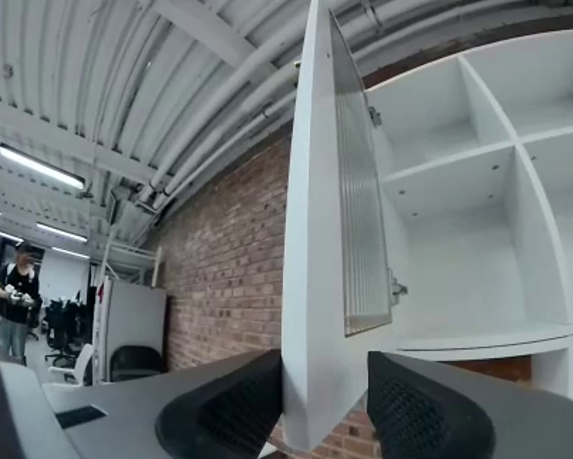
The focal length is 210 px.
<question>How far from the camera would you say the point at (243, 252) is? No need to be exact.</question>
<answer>1.23 m</answer>
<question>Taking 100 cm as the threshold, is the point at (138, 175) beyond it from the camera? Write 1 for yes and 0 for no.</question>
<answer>1</answer>
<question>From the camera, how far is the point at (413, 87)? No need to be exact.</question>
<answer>0.46 m</answer>
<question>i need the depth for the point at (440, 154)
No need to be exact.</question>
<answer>0.52 m</answer>
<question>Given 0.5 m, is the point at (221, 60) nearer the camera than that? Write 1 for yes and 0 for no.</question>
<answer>0</answer>
